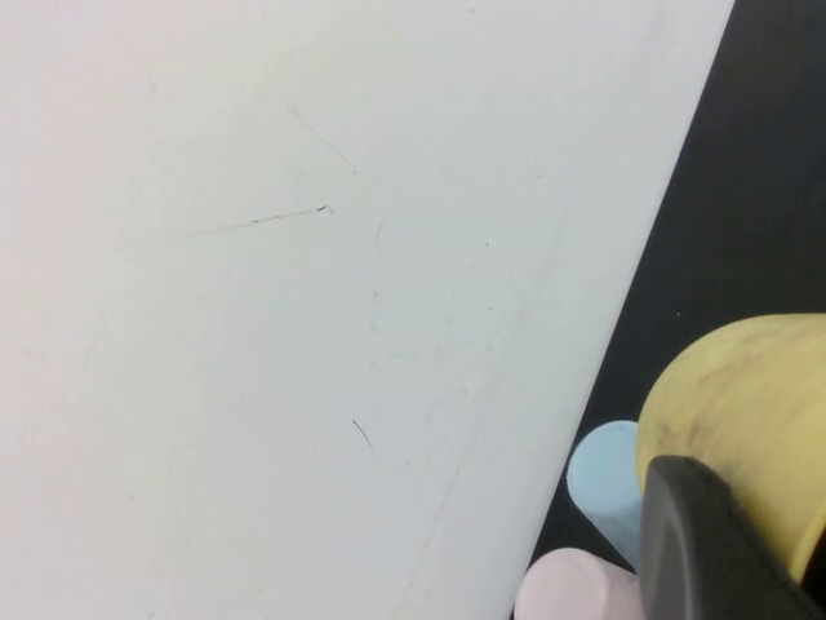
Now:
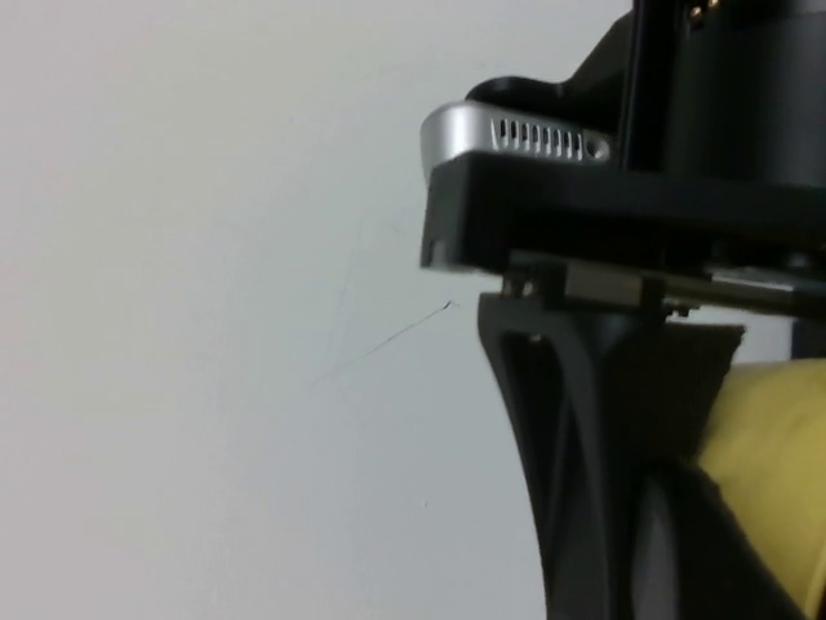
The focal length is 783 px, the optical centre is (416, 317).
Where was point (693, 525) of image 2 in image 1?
on the gripper
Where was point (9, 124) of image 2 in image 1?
out of view
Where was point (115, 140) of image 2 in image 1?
out of view
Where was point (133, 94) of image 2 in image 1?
out of view
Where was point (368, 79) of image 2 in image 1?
out of view
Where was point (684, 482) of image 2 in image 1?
on the gripper
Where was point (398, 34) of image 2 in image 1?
out of view
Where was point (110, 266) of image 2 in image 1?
out of view
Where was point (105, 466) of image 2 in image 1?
out of view
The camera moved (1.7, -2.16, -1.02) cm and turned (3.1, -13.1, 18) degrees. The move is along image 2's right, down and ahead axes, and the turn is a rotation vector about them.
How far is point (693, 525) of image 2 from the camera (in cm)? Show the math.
Match in image 1: it moves with the camera, so can't triangulate
Estimated depth: about 9.2 cm
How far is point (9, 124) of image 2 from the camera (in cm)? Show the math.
Match in image 1: out of view, so can't triangulate
Estimated depth: about 37.4 cm
